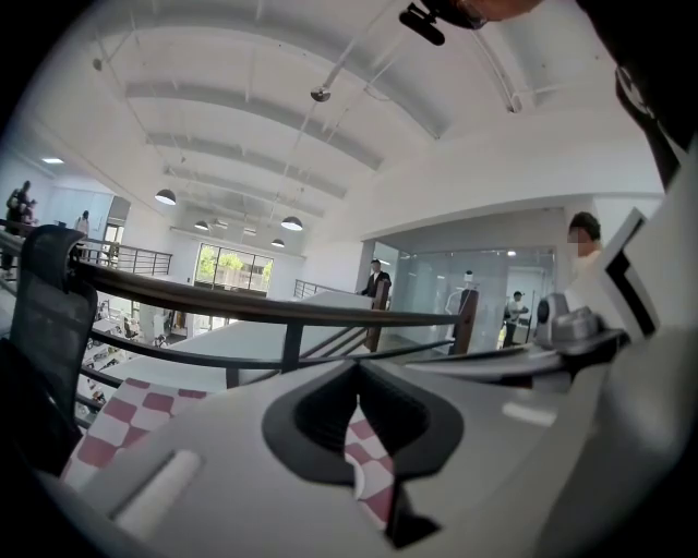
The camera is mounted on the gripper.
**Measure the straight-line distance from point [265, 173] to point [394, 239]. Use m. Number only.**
3.59

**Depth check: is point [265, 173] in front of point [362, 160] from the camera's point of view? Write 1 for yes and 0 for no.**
0

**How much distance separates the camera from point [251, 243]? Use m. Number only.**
5.04

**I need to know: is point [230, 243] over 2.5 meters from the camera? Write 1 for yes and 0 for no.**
1

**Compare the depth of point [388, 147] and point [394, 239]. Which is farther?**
point [394, 239]

